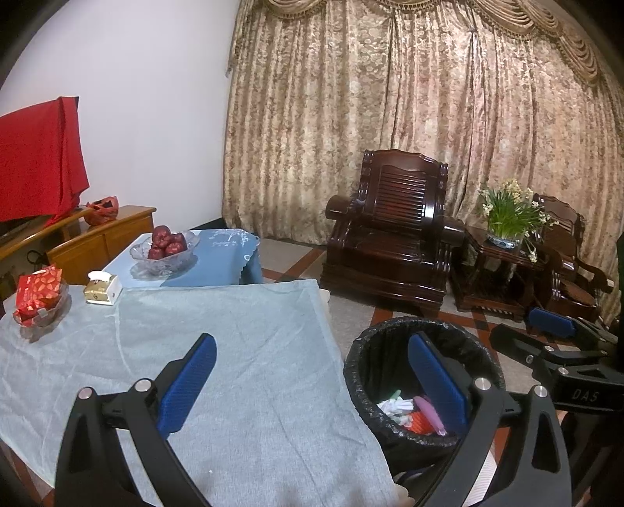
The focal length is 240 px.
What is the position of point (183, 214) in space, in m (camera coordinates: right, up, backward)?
(-1.248, 0.493, -2.050)

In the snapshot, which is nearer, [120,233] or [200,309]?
[200,309]

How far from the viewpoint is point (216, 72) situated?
1.751 metres

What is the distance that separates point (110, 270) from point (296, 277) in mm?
1283

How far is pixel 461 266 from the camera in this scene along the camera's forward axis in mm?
1732

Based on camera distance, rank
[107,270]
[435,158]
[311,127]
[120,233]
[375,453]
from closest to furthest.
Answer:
[375,453]
[107,270]
[120,233]
[435,158]
[311,127]

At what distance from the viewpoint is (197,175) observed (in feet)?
6.835

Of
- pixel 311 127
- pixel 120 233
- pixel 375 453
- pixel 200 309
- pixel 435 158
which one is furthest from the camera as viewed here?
pixel 311 127

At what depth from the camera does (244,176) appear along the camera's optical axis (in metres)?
2.345

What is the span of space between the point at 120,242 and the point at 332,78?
2.148 metres

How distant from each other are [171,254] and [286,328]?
47.2 centimetres

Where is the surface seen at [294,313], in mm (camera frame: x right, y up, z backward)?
(-43, -114, -558)

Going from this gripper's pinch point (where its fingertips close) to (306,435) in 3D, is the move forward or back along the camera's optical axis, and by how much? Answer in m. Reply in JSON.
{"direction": "forward", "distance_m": 0.160}

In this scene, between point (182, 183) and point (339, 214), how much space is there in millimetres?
1566

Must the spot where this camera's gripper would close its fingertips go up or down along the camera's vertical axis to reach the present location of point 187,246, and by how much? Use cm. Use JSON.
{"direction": "up", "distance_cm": 10.1}

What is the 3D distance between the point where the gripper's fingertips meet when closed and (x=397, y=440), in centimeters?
28.5

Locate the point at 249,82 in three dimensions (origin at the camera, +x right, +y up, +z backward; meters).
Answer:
(-0.671, 1.935, -1.925)

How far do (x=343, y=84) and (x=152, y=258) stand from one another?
205.0 cm

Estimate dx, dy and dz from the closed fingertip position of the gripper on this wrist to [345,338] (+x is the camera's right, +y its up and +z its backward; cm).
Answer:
(17.6, -34.8, -107.8)

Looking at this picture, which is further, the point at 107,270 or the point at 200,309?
the point at 107,270

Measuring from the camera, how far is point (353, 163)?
1.927 metres

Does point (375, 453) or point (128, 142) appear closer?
point (375, 453)

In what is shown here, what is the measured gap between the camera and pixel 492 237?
50.31 inches

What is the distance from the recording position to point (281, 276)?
1.771 meters

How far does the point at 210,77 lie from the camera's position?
171.2 centimetres

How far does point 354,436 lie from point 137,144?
2153mm

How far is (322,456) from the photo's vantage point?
260mm
